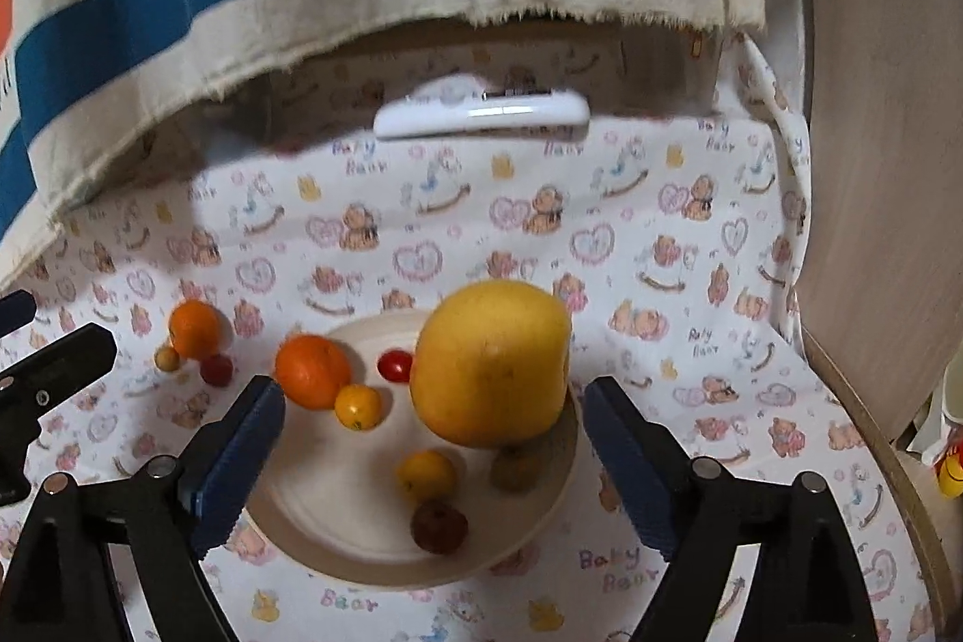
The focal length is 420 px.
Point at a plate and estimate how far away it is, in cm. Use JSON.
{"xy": [330, 505], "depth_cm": 19.4}
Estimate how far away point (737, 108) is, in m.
0.278
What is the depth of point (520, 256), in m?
0.304
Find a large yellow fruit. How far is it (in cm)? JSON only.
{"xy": [493, 351], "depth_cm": 17.6}
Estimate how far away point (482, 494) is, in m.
0.190
